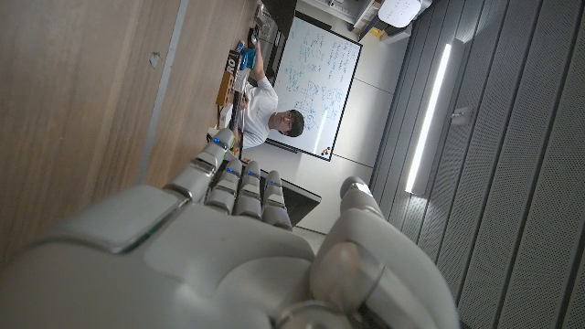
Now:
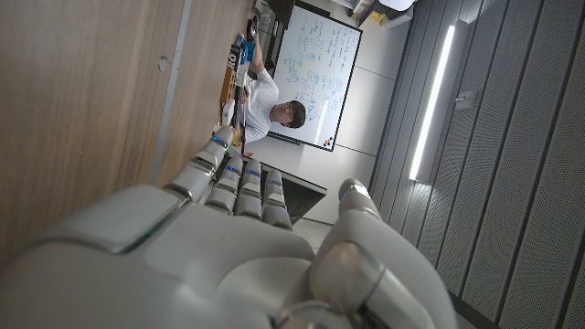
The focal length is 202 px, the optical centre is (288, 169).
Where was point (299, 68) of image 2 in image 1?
[299, 77]
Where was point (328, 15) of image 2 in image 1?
[329, 29]
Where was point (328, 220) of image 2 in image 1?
[321, 230]
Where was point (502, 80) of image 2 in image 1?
[496, 97]
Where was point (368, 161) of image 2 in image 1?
[365, 172]
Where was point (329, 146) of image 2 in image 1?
[326, 156]
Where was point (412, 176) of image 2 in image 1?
[409, 188]
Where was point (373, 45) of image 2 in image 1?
[372, 59]
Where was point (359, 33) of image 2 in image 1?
[359, 47]
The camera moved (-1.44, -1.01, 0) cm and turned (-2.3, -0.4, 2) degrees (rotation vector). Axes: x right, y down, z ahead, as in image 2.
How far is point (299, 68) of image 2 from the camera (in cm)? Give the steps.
Same point in image 1: (299, 77)
Lens distortion: small, but non-square pixels can throw off triangulation
Depth by eye ≈ 200.9 cm
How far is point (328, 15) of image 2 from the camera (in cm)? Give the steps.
Same point in image 1: (329, 29)
Lens distortion: small, but non-square pixels can throw off triangulation
Depth by eye ≈ 200.6 cm
